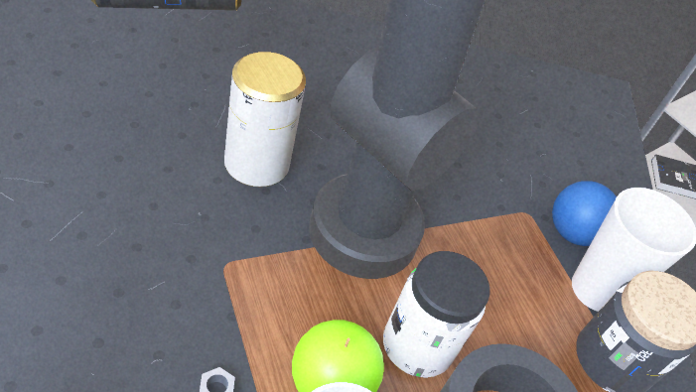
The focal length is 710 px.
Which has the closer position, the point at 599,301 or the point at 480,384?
the point at 480,384

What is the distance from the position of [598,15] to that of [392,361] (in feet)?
7.69

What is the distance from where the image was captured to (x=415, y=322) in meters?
0.55

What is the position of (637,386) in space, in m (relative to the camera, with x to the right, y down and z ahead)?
(0.249, 0.164, 0.607)

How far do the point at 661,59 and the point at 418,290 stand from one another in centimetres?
230.6

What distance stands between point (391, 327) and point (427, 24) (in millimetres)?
255

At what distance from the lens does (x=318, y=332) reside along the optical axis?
54.3cm

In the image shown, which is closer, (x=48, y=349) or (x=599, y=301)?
(x=48, y=349)

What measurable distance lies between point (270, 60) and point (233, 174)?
0.12 metres

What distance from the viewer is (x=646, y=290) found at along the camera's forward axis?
0.58m

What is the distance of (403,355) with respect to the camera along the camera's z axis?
58.3 cm

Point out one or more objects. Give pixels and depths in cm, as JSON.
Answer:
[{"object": "cup", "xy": [625, 251], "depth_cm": 61.4}, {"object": "nut", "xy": [220, 378], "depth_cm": 56.1}, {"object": "jar", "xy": [641, 333], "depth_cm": 56.7}]

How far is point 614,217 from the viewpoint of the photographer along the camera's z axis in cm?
61.8

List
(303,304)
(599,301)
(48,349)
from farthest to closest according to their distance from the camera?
(599,301) → (303,304) → (48,349)

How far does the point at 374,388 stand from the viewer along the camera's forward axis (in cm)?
53.9

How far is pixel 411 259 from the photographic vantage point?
2.203ft

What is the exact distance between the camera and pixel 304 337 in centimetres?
55.0

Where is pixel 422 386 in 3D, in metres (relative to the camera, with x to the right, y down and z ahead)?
(0.063, 0.161, 0.597)
